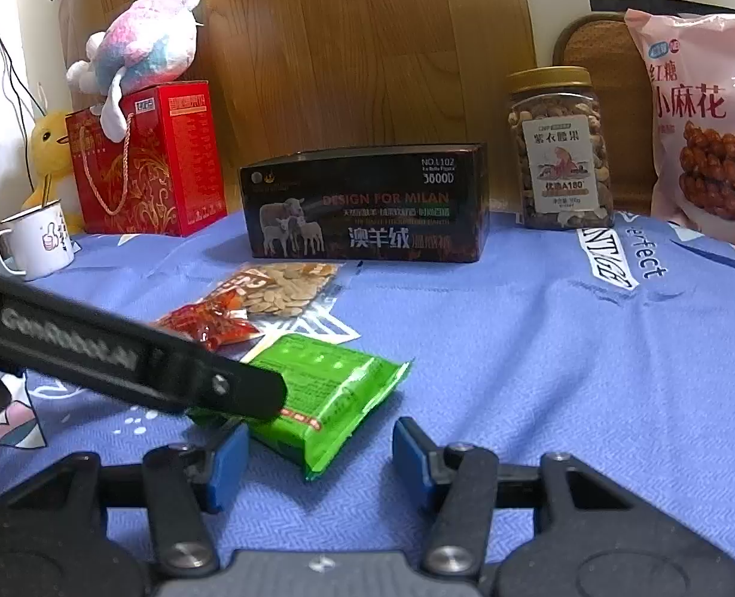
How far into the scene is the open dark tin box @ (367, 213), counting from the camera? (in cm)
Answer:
34.7 cm
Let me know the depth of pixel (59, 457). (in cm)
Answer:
16.7 cm
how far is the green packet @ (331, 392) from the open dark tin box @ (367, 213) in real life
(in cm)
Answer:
20.8 cm
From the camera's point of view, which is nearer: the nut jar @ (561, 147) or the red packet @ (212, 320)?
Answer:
The red packet
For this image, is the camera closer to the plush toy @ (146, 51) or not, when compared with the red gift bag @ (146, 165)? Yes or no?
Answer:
Yes
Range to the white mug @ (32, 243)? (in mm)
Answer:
429 mm
